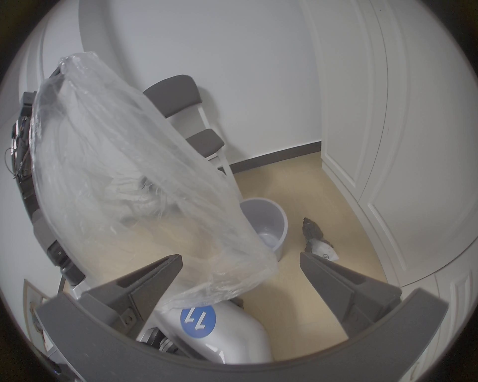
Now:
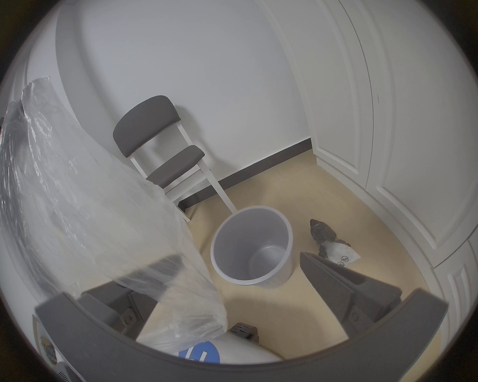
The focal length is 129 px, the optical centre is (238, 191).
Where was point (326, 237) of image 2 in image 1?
[314, 235]
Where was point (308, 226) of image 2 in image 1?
[301, 222]
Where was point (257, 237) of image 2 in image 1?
[256, 223]
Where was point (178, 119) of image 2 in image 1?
[200, 101]
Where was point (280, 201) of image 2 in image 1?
[282, 195]
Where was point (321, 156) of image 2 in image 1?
[327, 161]
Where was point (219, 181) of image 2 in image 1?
[230, 165]
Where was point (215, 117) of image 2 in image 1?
[235, 105]
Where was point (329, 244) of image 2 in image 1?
[316, 241]
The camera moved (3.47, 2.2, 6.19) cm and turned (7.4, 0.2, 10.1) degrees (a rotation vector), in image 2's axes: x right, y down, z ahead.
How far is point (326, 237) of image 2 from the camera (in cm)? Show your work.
In image 1: (314, 235)
Lens distortion: too large to triangulate
Depth by eye ≈ 35.0 cm
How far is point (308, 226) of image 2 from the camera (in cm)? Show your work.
In image 1: (301, 222)
Lens distortion: too large to triangulate
Depth by eye ≈ 50.6 cm
